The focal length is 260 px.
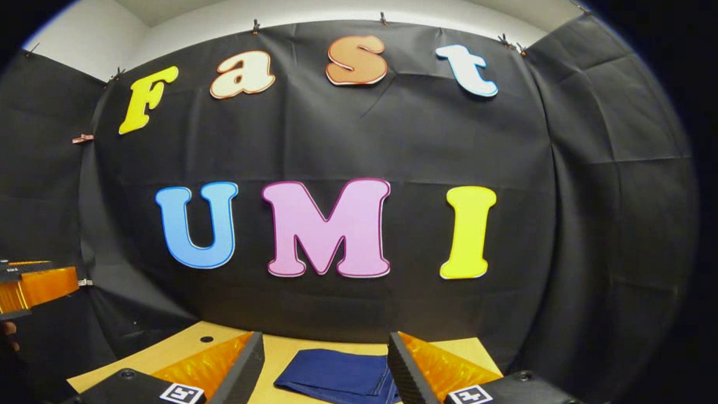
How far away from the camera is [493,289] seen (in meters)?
0.731

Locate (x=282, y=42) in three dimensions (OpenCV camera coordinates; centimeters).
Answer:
(-25.6, -70.3, 75.4)

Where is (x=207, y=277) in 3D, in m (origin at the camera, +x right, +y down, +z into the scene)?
(-0.514, 0.288, 0.712)

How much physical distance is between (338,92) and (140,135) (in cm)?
79.9

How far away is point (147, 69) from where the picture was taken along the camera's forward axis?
71.6 cm

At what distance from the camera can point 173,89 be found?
28.08 inches

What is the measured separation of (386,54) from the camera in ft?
2.494

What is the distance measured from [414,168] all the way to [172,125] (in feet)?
2.830

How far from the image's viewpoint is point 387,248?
707 millimetres

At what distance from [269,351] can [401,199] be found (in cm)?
69.6

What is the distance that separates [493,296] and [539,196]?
1.415 ft

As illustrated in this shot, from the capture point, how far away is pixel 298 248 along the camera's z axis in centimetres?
70.6

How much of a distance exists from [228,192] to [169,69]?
0.769m

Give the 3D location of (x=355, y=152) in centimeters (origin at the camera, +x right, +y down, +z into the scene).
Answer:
(-0.9, -16.2, 71.6)

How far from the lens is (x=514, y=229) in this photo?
28.77 inches

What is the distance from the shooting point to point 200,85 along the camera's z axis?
724 millimetres

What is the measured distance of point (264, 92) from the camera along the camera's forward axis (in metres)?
0.725

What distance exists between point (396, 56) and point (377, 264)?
80.0 cm
